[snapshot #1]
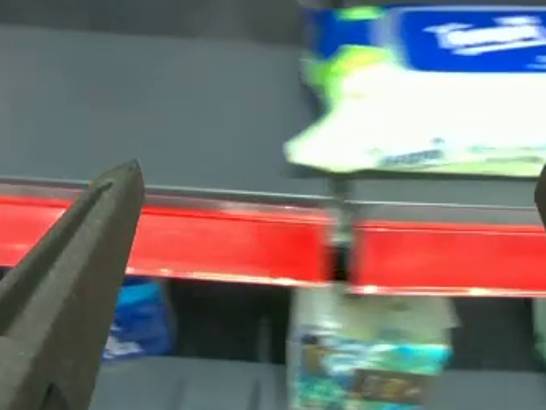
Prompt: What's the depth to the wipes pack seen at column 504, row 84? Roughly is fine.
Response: 255 mm

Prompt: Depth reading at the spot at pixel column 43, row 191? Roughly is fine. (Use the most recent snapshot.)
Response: 279 mm

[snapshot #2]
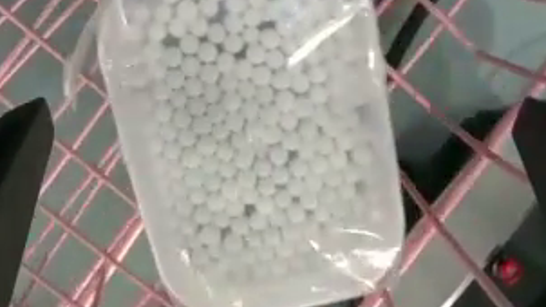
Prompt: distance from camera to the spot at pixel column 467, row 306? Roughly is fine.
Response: 649 mm

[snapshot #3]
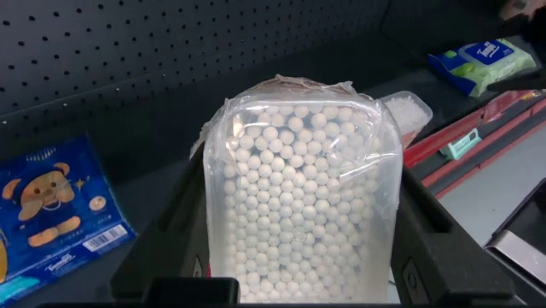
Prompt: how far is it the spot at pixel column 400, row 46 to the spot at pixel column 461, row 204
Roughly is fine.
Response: 1201 mm

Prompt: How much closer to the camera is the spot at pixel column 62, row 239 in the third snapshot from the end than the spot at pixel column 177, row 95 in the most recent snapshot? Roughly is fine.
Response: 393 mm

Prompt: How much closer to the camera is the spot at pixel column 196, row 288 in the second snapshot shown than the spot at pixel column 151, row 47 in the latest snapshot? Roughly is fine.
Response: 292 mm

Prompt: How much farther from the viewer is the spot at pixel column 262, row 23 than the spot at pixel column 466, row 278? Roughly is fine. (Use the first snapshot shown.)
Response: 96 mm

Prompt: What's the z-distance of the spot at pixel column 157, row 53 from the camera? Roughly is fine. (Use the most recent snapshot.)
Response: 442 mm

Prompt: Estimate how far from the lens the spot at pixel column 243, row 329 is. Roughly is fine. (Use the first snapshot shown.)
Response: 682 mm

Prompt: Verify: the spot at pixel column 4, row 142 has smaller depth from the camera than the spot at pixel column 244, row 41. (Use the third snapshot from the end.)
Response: yes

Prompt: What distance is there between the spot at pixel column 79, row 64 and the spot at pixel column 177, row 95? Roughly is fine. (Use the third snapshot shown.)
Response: 146 mm

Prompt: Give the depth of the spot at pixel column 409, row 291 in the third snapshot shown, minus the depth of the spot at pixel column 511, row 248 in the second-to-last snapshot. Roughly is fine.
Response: -540 mm

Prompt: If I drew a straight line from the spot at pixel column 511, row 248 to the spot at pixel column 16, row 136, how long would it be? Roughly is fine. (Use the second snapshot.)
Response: 608 mm

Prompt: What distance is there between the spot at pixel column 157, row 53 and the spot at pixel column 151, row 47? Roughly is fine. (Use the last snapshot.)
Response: 13 mm

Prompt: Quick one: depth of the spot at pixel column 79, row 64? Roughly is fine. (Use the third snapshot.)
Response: 395 mm

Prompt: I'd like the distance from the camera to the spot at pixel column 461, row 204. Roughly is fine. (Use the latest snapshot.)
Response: 1489 mm

